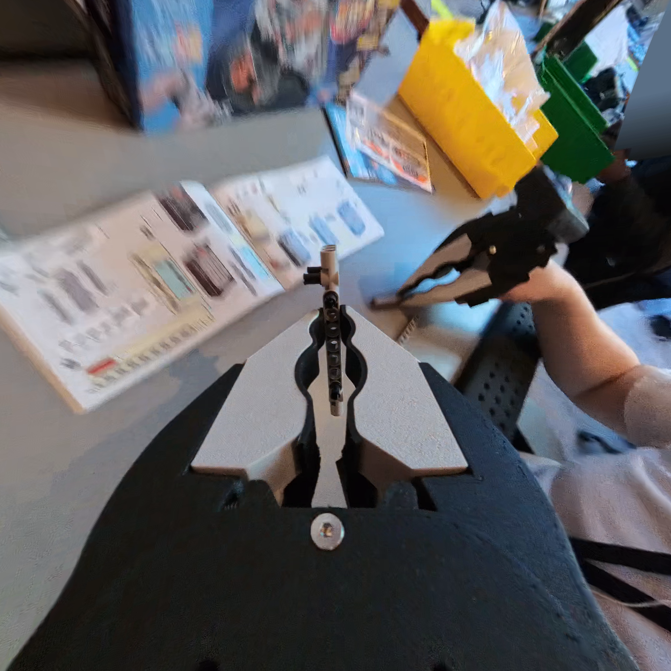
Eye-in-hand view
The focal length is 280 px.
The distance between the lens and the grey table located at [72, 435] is 18.1 centimeters.
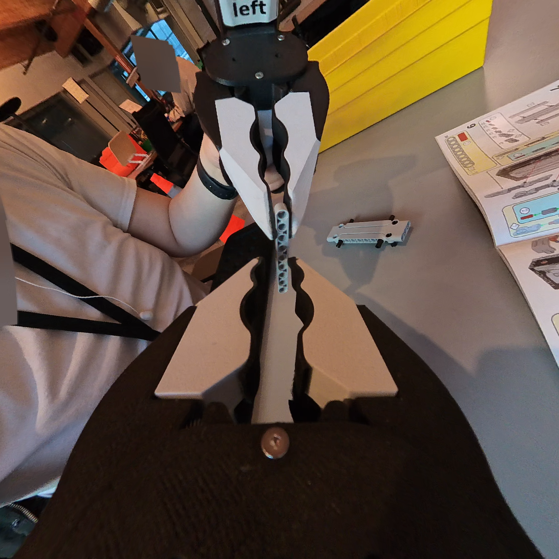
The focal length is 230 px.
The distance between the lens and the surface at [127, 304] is 30.3 centimeters.
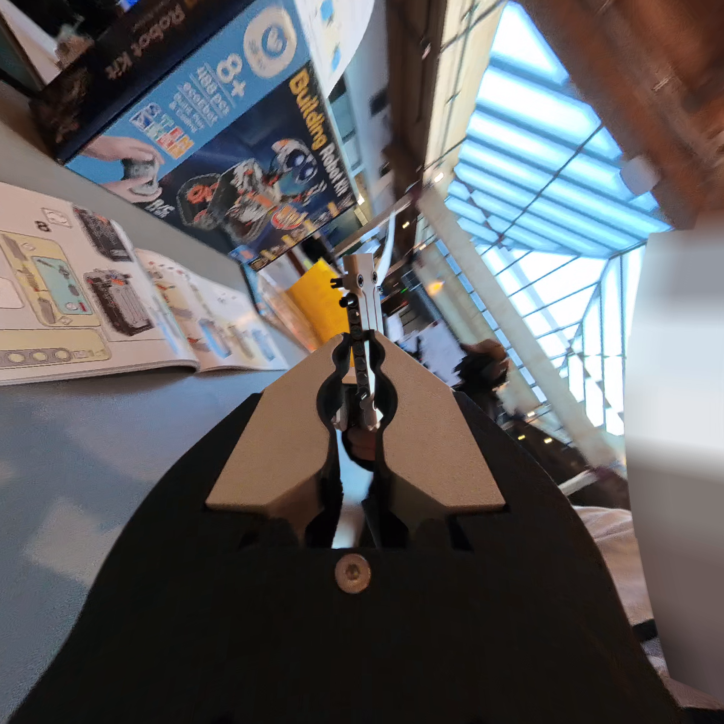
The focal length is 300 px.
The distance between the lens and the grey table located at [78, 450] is 13.9 centimeters.
